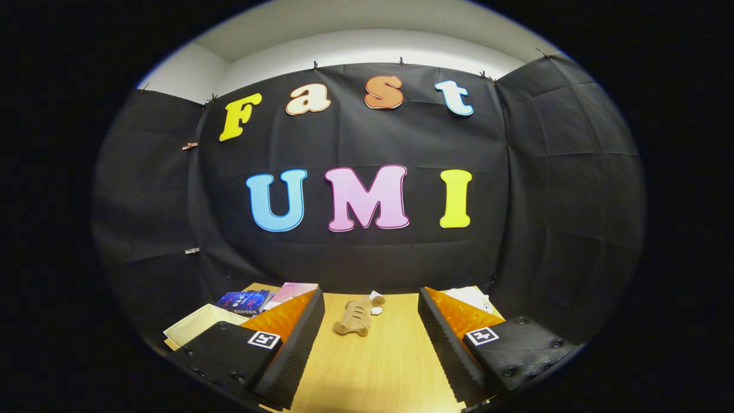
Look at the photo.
1. Let me know the depth of the small tan plush toy at (356,316). In centimeters, please.
53
2. How far off is the small tan plush toy at (356,316) from the spot at pixel (508,125) (centimeters)?
127
3. What's the as-the-crow-flies distance from the pink book at (292,291) to the blue book at (244,300) (centimeters)?
22
4. what is distance of the pink book at (292,291) to the camera
In centimeters, please.
64
5. Distance between the spot at pixel (243,268) and the spot at pixel (406,153) please
In centimeters, please.
113
